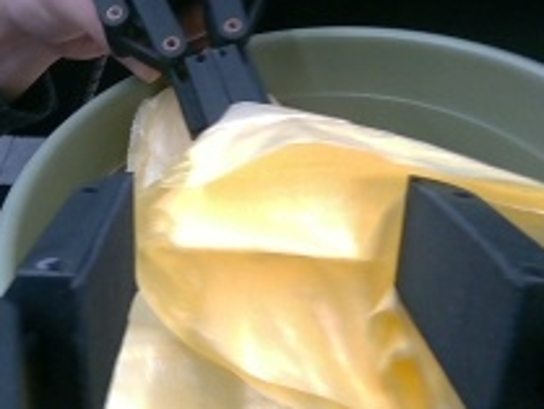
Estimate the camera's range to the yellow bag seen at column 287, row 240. Roughly 4.9 in.
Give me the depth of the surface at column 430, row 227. Roughly 3.8 in.
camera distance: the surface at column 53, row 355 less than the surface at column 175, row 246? Yep.
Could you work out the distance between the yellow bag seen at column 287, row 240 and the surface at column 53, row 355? Roughly 2.5 in.
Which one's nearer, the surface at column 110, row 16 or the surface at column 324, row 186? The surface at column 324, row 186.
